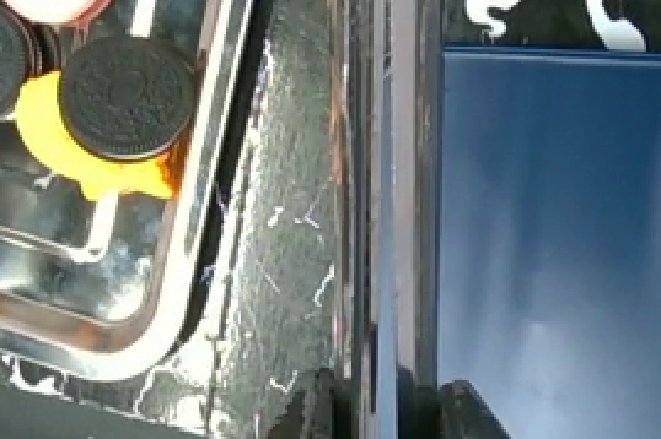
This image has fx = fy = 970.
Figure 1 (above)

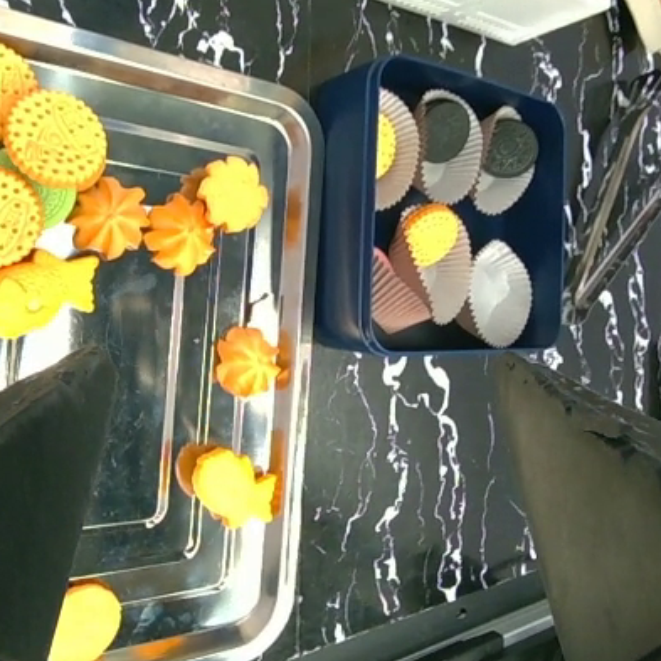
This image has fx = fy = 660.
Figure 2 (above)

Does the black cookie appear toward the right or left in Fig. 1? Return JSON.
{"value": "left"}
